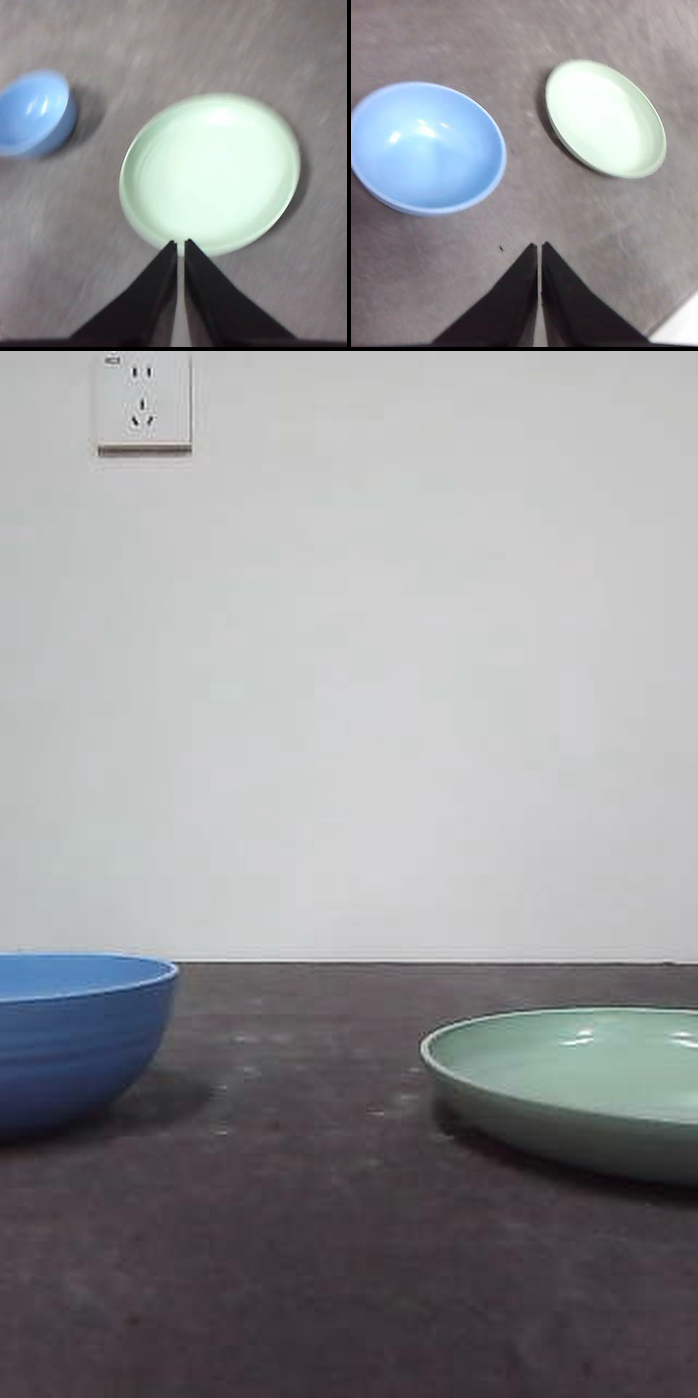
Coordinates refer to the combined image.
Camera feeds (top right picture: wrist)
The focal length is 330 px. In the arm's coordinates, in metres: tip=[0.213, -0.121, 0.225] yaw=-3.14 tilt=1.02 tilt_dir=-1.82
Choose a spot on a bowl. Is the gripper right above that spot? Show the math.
Bowl: at (425, 147)
Going straight down, the gripper lands at: (452, 338)
Offset right in the picture ≈ -0.058 m
Offset up in the picture ≈ 0.172 m
Picture right, in the arm's axes = (cos(yaw), sin(yaw)) = (cos(-3.14), sin(-3.14)) = (-1.000, -0.002)
Picture up, in the arm's axes = (-sin(yaw), cos(yaw)) = (0.002, -1.000)
Move = offset right × picture right + offset up × picture up = -0.058 × (-1.000, -0.002) + 0.172 × (0.002, -1.000) = (0.058, -0.172) m
New position = tip + move = (0.213, -0.121) + (0.058, -0.172) = (0.271, -0.293) m
Length of the move = √(0.058² + (-0.172)²) = 0.182 m
Lined up (within 0.02 m)? 0.182 ≥ 0.02, so no
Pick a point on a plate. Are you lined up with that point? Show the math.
Plate: at (606, 118)
Going straight down, the gripper lands at: (452, 338)
Offset right in the picture ≈ 0.183 m
Offset up in the picture ≈ 0.309 m
Picture right, in the arm's axes = (cos(yaw), sin(yaw)) = (cos(-3.14), sin(-3.14)) = (-1.000, -0.002)
Picture up, in the arm's axes = (-sin(yaw), cos(yaw)) = (0.002, -1.000)
Move = offset right × picture right + offset up × picture up = 0.183 × (-1.000, -0.002) + 0.309 × (0.002, -1.000) = (-0.182, -0.309) m
New position = tip + move = (0.213, -0.121) + (-0.182, -0.309) = (0.031, -0.430) m
Length of the move = √((-0.182)² + (-0.309)²) = 0.359 m
Lined up (within 0.02 m)? 0.359 ≥ 0.02, so no
